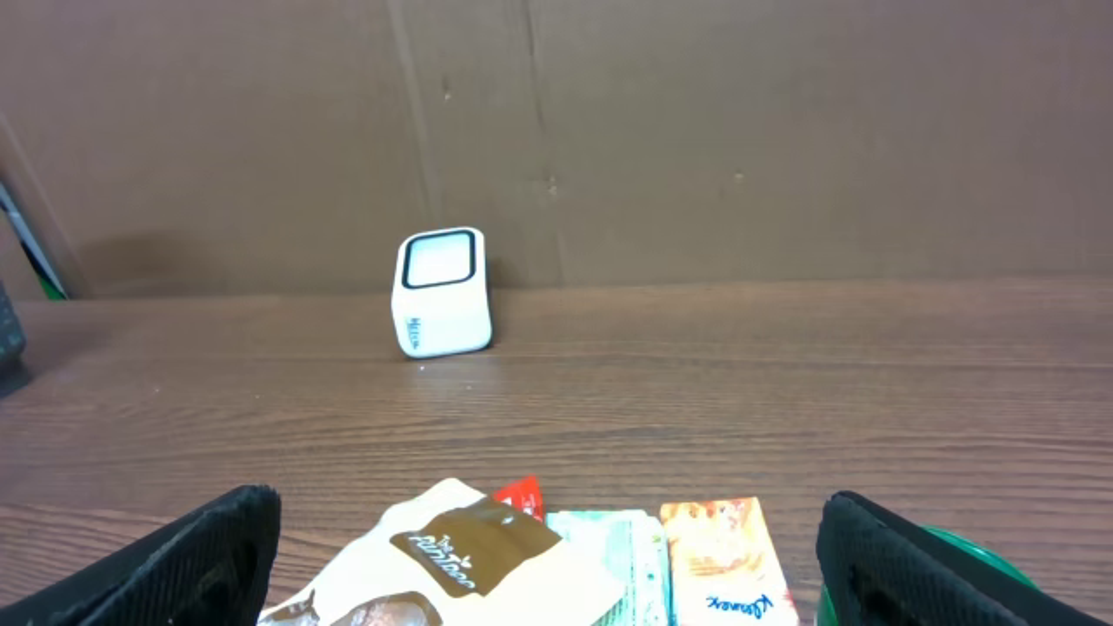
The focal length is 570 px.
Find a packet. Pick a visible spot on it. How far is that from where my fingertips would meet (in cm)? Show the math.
Where the fingertips would meet: at (550, 517), depth ≈ 9.5 cm
Packet: at (727, 576), depth ≈ 25.8 cm
Forward = object depth - fingertip depth = 25.8 - 9.5 = 16.3 cm
Right of the fingertips ≈ 8.1 cm
Down from the fingertips ≈ 8.8 cm
Distance = √(forward² + right² + down²) = √(16.3² + 8.1² + 8.8²) = 20.2 cm
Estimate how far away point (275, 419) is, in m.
0.475
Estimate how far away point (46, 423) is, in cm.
52.0
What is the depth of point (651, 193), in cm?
58.2
